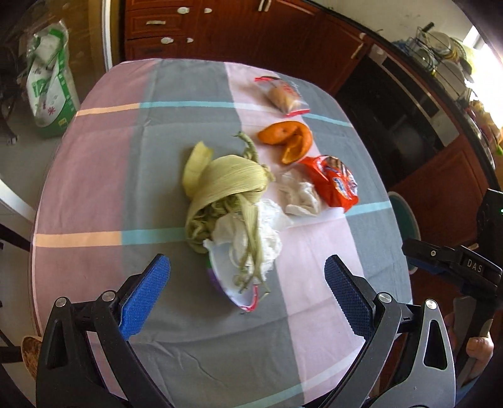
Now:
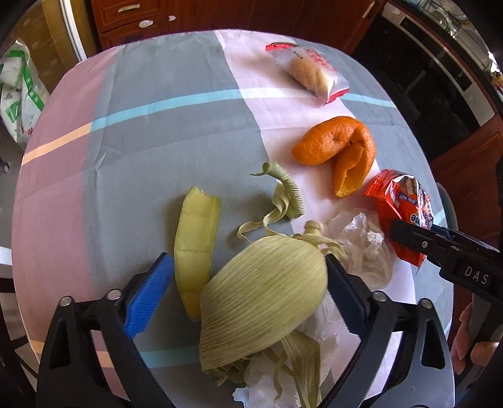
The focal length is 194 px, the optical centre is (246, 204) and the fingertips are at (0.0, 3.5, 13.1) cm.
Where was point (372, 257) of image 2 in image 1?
[304, 196]
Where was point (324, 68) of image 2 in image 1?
[290, 94]
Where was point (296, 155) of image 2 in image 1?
[259, 137]
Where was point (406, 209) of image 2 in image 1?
[330, 175]
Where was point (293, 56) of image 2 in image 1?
[271, 85]
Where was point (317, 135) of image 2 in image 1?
[272, 128]
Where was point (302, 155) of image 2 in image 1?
[263, 137]
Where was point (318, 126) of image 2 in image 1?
[274, 124]
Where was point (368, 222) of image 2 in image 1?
[304, 180]
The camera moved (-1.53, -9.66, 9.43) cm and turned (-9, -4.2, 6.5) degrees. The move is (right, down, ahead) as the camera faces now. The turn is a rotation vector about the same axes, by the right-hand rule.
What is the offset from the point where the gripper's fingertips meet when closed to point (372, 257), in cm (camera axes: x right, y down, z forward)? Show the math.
Same point in image 1: (304, 196)
Lens distortion: too large to triangulate
Depth ≈ 12.2 cm
Right of the camera ≈ 9.7 cm
Down from the camera ≈ 4.2 cm
From the fingertips = (right, down, depth) - fingertips = (9.7, 4.2, 12.2) - (0.0, 3.5, 13.1) = (9.7, 0.7, -0.9) cm
Between the fingers? no
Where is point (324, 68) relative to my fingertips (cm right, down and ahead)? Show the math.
Same point in image 1: (290, 94)
Lens distortion: too large to triangulate
Depth ≈ 17.1 cm
Right of the camera ≈ 9.2 cm
Down from the camera ≈ -15.8 cm
From the fingertips = (right, down, depth) - fingertips = (9.2, -15.8, 17.1) - (0.0, 3.5, 13.1) = (9.2, -19.3, 4.0) cm
Between the fingers? no
